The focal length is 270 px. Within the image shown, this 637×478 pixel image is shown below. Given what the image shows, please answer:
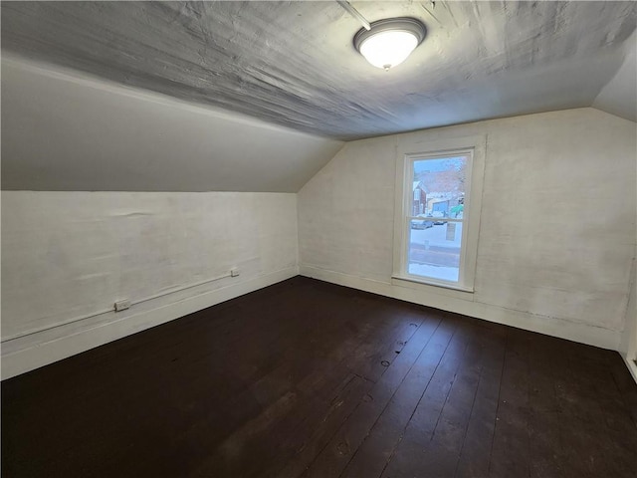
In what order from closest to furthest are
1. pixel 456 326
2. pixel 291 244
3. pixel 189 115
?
pixel 189 115 → pixel 456 326 → pixel 291 244

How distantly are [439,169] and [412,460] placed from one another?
2.83 m

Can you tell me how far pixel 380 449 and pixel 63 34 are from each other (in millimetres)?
2588

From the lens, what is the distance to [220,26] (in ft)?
3.82

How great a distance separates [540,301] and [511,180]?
1.24 meters

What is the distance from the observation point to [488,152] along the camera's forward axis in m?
2.82

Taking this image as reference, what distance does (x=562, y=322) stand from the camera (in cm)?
260

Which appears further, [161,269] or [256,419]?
[161,269]

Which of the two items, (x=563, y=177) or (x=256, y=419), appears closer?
(x=256, y=419)

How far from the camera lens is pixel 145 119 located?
202 cm

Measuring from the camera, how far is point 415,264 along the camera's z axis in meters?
3.55

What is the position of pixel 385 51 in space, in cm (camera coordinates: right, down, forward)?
(32, -89, 127)

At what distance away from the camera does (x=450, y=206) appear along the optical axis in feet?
10.4

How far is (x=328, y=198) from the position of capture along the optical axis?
4188 mm

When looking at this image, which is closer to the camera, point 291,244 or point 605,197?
point 605,197

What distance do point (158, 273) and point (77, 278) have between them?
697mm

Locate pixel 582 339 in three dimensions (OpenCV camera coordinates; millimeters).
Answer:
(2475, 937, 2525)

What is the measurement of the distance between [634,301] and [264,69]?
132 inches

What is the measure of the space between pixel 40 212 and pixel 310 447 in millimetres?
2809

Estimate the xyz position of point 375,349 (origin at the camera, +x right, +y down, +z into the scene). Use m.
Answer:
(0.54, 1.03, 2.53)

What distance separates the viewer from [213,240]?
11.6ft

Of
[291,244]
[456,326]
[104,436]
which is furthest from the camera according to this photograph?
[291,244]

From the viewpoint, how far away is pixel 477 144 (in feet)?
9.39
